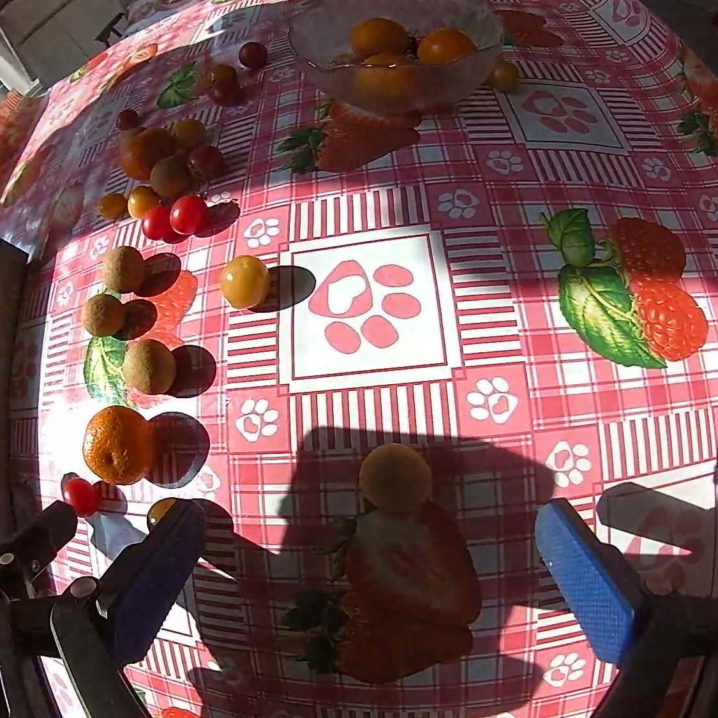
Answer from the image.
Input: the yellow fruit, width
Output: 26mm
Input: What's the distance from my viewpoint to the yellow fruit?
Output: 135mm
Input: What distance separates the cloth seen at x=634, y=166 from the yellow fruit seen at x=394, y=478?
Output: 215mm
